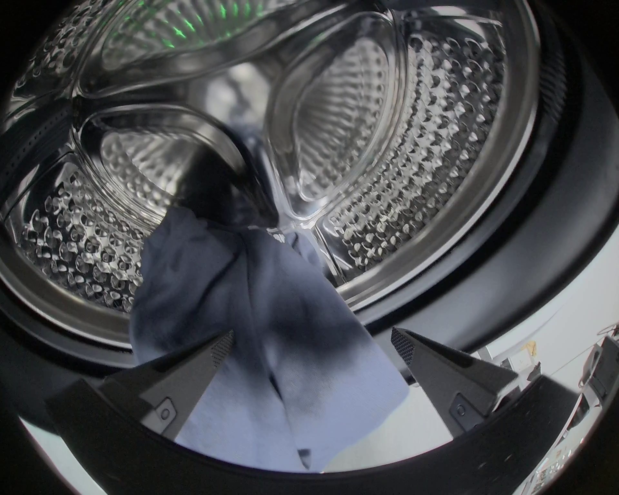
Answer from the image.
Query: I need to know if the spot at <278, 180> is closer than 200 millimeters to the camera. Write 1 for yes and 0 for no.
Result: 0
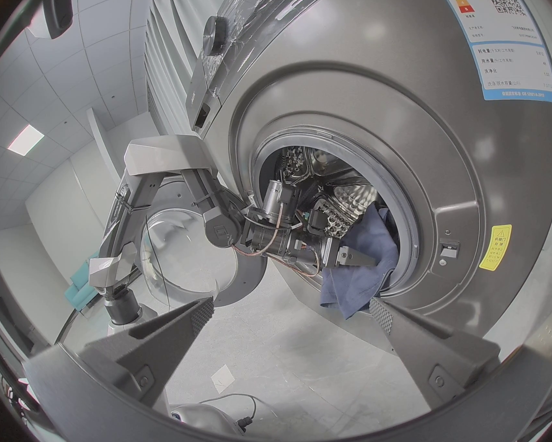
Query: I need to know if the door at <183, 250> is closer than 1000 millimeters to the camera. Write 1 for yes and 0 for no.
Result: 1
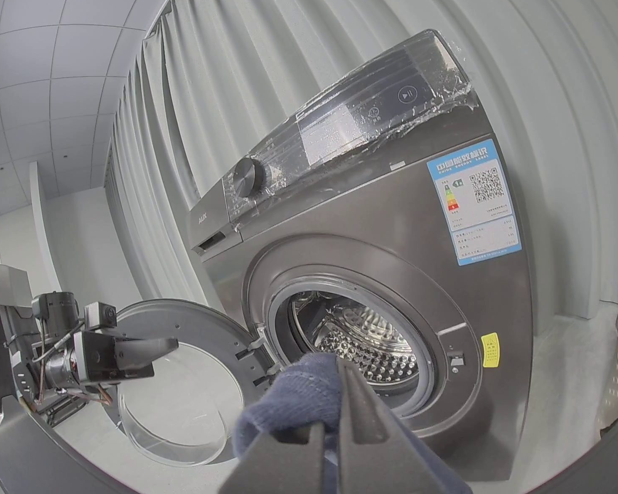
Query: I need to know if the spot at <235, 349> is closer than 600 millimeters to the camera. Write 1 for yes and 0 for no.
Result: 1
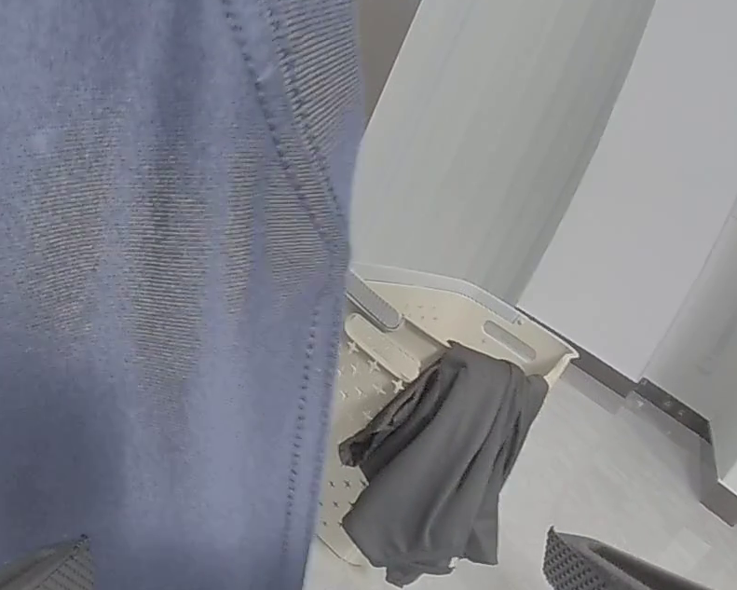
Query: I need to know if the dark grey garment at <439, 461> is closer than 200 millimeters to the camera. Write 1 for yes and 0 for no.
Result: 0
